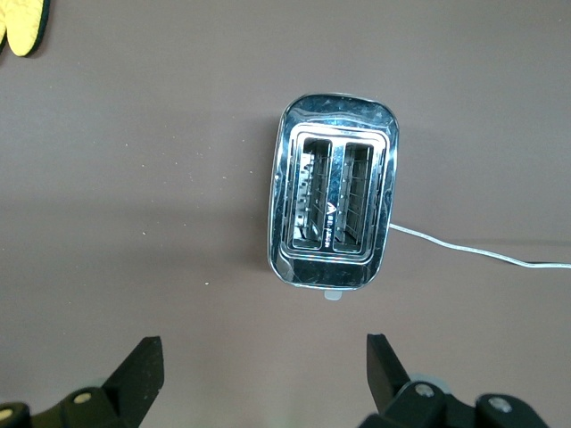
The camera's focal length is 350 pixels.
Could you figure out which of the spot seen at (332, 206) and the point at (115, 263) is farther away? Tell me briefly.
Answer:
I think the point at (115, 263).
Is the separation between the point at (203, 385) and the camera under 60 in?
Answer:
yes
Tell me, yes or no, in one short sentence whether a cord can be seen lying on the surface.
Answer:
Yes, a pale cord runs off to the right side of the photo.
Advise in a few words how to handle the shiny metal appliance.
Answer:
Unplug and let cool before gripping
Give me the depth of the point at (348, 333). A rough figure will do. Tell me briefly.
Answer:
25 in, roughly.
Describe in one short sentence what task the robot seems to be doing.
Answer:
The gripper seems to be approaching a two-slot appliance from above, perhaps to operate it or put something in it.
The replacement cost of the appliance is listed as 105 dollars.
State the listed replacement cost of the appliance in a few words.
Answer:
105 dollars
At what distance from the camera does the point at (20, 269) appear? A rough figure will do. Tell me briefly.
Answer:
24 in or so.
